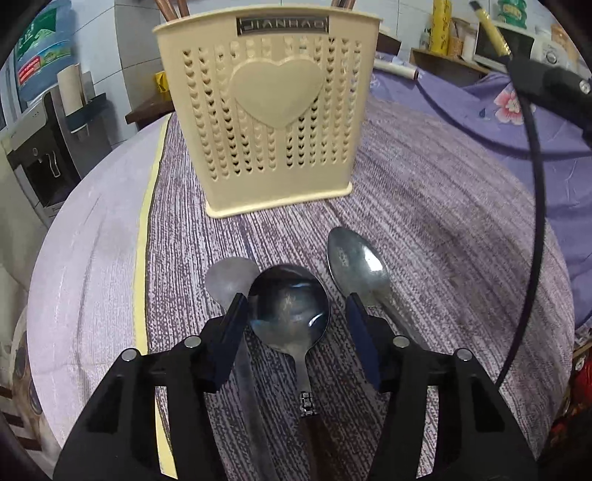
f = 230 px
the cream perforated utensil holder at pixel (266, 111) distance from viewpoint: 12.7 centimeters.
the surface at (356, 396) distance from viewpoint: 9.7 centimeters.
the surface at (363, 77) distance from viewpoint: 12.0 centimeters.
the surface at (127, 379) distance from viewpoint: 4.7 centimeters.
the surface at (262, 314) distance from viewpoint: 10.9 centimeters.
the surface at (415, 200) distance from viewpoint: 19.7 centimeters.
